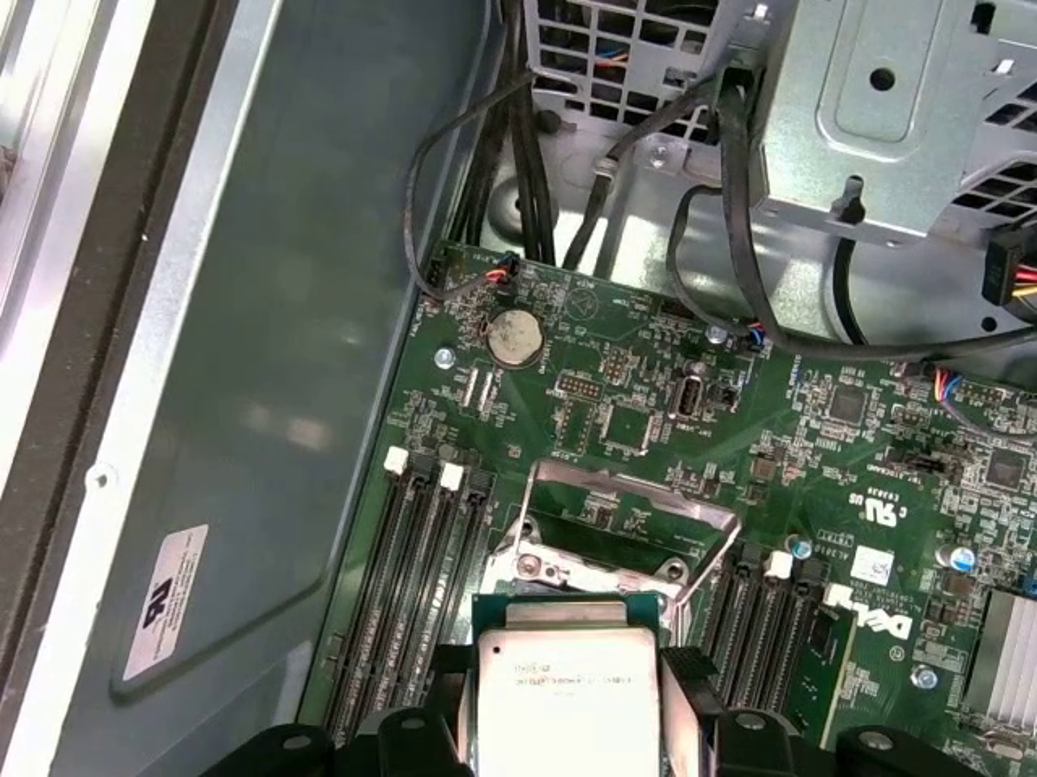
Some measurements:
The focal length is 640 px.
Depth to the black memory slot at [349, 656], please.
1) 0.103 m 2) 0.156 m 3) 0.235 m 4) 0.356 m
3
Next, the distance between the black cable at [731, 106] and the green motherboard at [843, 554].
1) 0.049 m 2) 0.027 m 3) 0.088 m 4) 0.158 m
4
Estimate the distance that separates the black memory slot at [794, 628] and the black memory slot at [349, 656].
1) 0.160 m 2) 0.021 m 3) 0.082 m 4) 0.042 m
1
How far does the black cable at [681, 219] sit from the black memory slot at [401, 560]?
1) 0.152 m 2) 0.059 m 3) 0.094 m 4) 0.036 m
1
